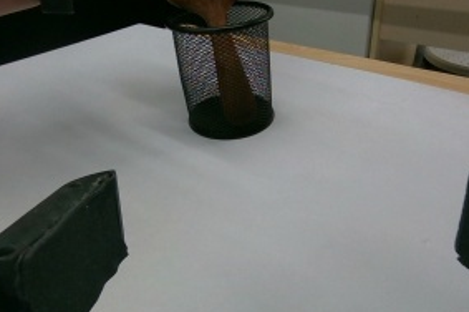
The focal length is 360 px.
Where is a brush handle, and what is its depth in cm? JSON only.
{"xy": [237, 102], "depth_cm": 30.8}
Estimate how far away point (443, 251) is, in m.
0.211
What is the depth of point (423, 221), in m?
0.232
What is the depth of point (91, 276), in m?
0.077
